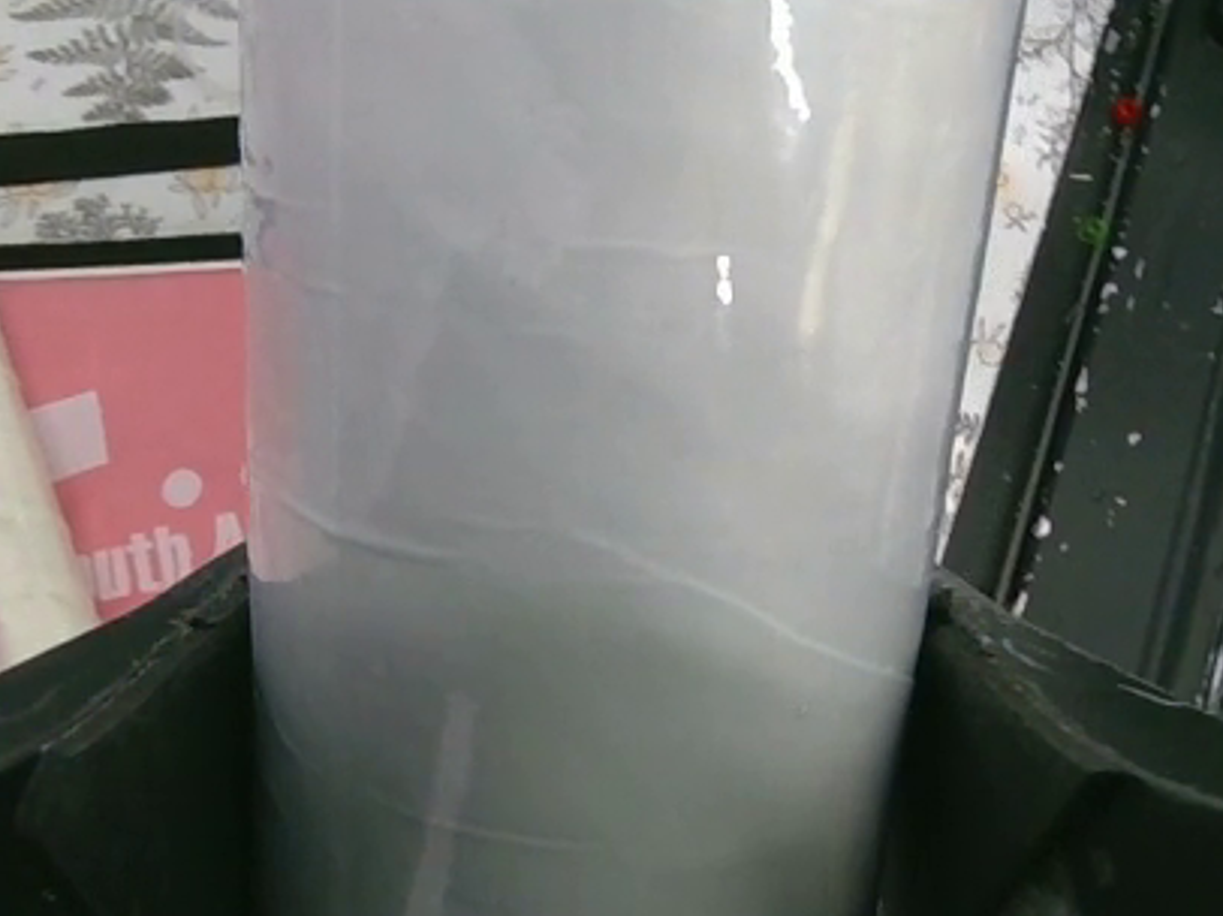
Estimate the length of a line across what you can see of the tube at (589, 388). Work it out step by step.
Actual size: about 5.5 cm
Opposite edges: (254, 388), (956, 388)
Apparent size = 956 - 254 = 702 px
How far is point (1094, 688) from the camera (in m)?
0.092
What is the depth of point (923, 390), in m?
0.090
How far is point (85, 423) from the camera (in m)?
0.357
